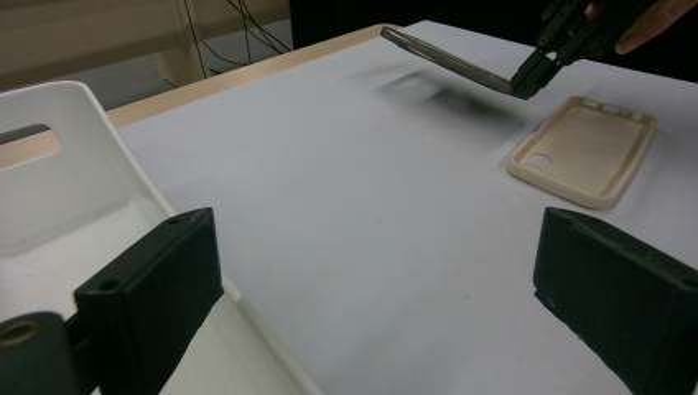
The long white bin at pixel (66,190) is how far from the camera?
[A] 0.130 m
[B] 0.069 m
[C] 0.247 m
[C] 0.247 m
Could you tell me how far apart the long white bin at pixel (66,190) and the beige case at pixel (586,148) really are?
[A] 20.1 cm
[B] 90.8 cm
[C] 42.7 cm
[C] 42.7 cm
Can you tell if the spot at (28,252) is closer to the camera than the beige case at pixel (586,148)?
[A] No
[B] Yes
[B] Yes
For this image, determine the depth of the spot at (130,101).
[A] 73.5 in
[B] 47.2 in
[A] 73.5 in
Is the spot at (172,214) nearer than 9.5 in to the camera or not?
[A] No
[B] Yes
[B] Yes
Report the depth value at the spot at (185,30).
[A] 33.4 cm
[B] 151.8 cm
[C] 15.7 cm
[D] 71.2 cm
[B] 151.8 cm
